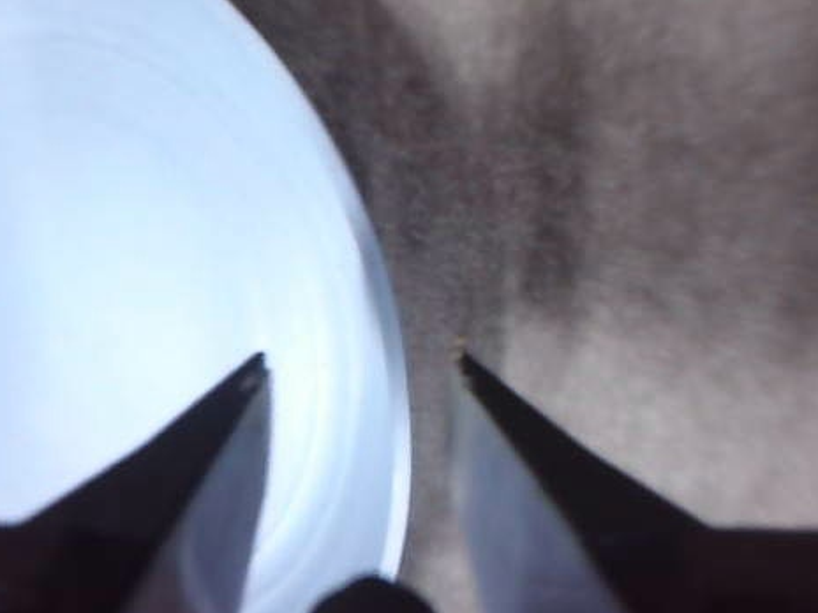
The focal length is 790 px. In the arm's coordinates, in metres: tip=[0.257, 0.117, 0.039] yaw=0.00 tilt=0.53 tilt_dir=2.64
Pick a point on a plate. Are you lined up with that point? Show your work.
Plate: pixel (69, 196)
Going straight down, the gripper lands at: (453, 347)
Offset right in the picture ≈ -0.093 m
Offset up in the picture ≈ 0.025 m
Picture right, in the arm's axes = (cos(yaw), sin(yaw)) = (cos(0.00), sin(0.00)) = (1.000, 0.000)
Picture up, in the arm's axes = (-sin(yaw), cos(yaw)) = (0.000, 1.000)
Move = offset right × picture right + offset up × picture up = -0.093 × (1.000, 0.000) + 0.025 × (0.000, 1.000) = (-0.093, 0.025) m
Goal = tip + move = (0.257, 0.117) + (-0.093, 0.025) = (0.164, 0.142) m
Length of the move = √((-0.093)² + 0.025²) = 0.096 m
Lined up (within 0.02 m)? 0.096 ≥ 0.02, so no
